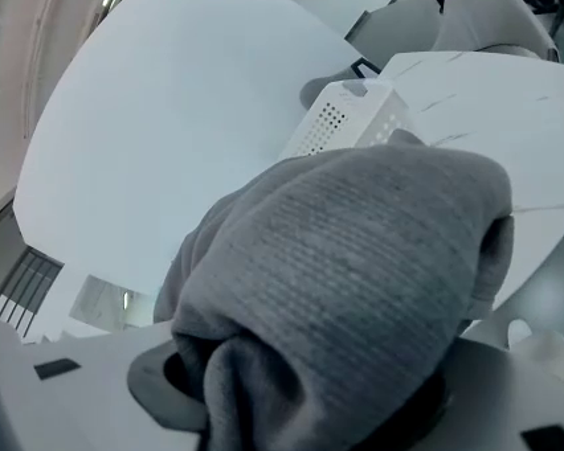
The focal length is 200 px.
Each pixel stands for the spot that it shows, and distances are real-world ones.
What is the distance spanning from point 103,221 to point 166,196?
3.057 feet

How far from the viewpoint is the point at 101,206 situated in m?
1.671

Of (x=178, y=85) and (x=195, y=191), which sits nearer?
(x=178, y=85)

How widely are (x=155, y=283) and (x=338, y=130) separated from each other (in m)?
3.075

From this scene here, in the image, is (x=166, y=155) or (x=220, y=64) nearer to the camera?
(x=220, y=64)

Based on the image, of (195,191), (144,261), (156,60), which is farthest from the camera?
(144,261)

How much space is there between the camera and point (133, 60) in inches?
36.49

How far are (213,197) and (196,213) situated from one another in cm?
27.0

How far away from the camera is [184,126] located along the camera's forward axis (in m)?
1.305

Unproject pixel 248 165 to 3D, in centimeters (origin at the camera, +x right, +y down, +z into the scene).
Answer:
(-27.9, -48.8, 158.3)

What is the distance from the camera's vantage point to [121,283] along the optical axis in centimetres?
256.5

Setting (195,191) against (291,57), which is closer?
(291,57)

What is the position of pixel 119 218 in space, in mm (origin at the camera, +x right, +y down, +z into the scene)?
(-1720, -50, 1794)

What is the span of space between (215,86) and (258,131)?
449 millimetres

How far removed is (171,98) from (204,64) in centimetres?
33.8

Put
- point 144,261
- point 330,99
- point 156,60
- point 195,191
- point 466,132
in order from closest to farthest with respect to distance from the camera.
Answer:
point 466,132 → point 330,99 → point 156,60 → point 195,191 → point 144,261

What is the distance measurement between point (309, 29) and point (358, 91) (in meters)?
1.243

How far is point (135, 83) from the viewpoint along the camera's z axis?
1038 millimetres

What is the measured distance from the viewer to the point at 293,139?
47.8 centimetres

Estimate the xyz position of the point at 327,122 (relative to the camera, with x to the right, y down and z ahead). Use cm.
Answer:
(11.2, -25.2, 44.5)

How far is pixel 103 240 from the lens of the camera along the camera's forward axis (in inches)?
77.34

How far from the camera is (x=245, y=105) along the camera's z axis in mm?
1266

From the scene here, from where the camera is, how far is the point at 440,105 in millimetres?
342
